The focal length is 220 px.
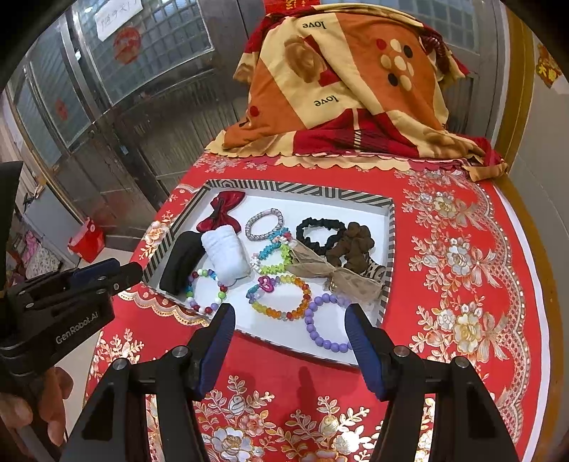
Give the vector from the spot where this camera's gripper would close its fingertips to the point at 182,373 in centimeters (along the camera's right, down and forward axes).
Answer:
(-3.7, 0.5, -6.8)

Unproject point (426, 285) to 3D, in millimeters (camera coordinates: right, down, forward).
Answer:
(180, 44, 239)

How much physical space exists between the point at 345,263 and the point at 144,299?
316 millimetres

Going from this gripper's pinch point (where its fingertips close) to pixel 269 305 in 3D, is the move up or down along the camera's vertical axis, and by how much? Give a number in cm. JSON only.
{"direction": "down", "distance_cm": 2.8}

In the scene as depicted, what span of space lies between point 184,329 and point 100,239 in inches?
93.28

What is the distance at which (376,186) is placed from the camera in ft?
1.162

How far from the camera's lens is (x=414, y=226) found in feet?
0.962

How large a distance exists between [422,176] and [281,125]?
0.333 metres

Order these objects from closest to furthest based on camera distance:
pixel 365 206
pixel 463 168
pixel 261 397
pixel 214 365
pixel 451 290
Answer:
pixel 214 365 → pixel 261 397 → pixel 451 290 → pixel 365 206 → pixel 463 168

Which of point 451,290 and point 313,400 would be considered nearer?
point 313,400

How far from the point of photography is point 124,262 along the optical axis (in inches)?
60.84

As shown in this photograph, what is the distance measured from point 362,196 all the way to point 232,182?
8.82 inches

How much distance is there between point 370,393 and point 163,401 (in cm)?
21.5

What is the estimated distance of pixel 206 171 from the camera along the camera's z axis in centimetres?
48.0

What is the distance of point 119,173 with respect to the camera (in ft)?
3.001

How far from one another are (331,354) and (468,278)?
219mm

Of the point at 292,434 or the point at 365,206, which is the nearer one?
the point at 292,434

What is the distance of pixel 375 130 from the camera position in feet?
1.376

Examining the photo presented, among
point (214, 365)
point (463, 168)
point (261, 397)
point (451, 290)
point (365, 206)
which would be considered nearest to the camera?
point (214, 365)

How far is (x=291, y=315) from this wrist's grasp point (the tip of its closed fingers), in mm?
121

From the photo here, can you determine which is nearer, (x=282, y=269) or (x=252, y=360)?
(x=252, y=360)

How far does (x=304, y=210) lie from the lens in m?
0.339

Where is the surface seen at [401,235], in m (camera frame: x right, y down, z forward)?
(0.167, -0.024, 0.288)

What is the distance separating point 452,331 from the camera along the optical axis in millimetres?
197

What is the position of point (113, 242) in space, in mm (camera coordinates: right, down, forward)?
(-1772, -101, 1737)

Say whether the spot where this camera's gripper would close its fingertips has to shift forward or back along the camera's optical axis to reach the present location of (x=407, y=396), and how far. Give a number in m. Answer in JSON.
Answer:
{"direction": "back", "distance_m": 0.081}

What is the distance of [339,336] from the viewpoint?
22.5cm
